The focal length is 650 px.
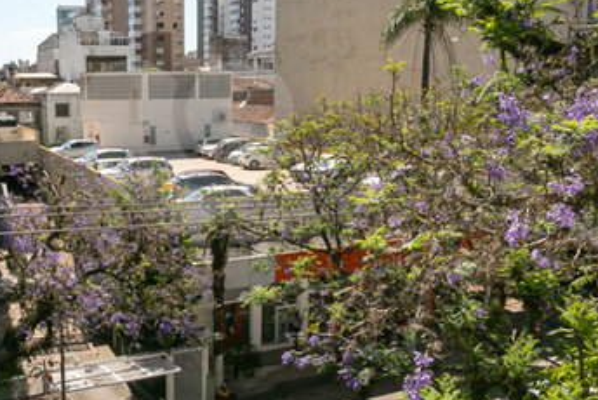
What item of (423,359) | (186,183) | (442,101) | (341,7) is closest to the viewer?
(423,359)

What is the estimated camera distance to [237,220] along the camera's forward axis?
47.7 feet

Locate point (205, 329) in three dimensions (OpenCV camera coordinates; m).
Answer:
(-2.34, 3.15, 16.07)

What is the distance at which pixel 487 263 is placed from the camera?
9.00 m

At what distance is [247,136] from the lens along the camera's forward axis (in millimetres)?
44284

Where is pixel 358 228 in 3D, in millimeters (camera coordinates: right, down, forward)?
(1156, 572, 14087)

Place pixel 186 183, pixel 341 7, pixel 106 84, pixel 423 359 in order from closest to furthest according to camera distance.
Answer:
pixel 423 359, pixel 186 183, pixel 341 7, pixel 106 84

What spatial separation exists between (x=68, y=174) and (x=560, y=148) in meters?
18.3

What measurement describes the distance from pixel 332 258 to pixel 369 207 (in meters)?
1.66

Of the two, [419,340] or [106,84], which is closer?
[419,340]

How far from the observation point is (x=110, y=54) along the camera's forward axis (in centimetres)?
5601

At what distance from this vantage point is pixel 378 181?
14777 mm

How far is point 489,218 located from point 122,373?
8252 mm

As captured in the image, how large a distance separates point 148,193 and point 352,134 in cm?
511

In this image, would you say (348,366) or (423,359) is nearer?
(423,359)

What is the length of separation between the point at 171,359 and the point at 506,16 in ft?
32.7

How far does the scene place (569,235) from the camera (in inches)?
331

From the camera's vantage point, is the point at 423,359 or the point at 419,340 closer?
the point at 423,359

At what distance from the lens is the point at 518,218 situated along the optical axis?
8.26 m

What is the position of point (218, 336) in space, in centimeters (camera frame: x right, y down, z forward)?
(-202, 328, 1592)

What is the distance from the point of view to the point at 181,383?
15.9m

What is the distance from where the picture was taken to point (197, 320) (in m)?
15.9

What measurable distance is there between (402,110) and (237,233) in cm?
459
